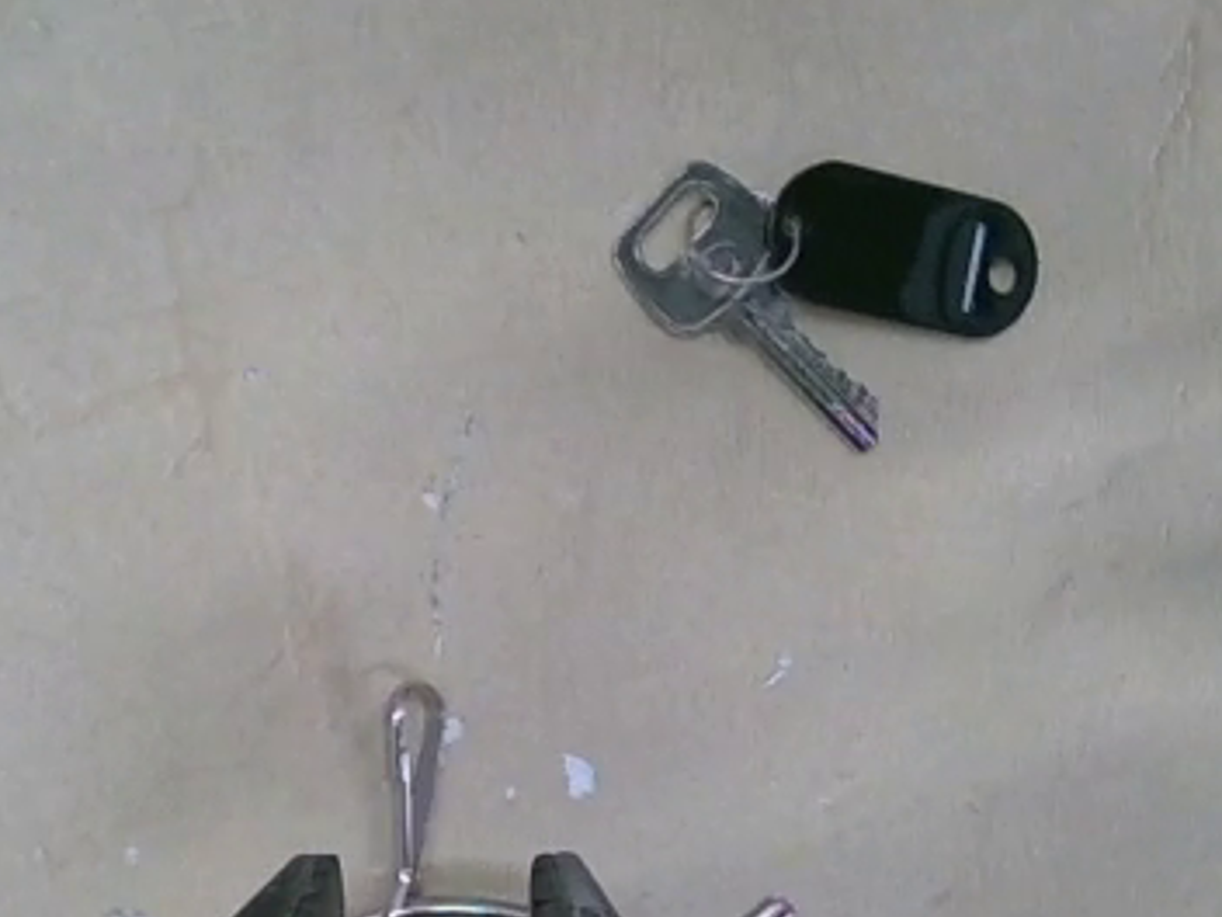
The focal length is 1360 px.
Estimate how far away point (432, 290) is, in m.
0.203
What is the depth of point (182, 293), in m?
0.195
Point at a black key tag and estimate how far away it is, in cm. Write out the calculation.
Position in the image: (897, 248)
Opposite edges: (890, 317), (919, 181)
Span in pixels = sqrt((919 - 890)**2 + (317 - 181)**2) = 139 px
True span ~ 2.2 cm
Depth = focal length * true span / span in pixels = 1360 * 2.2 / 139 = 21.5 cm
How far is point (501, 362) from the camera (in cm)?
20.6
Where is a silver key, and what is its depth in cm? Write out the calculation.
Position in the image: (720, 283)
Opposite edges: (654, 203), (877, 426)
Span in pixels = sqrt((877 - 654)**2 + (426 - 203)**2) = 315 px
True span ~ 5.1 cm
Depth = focal length * true span / span in pixels = 1360 * 5.1 / 315 = 22.0 cm
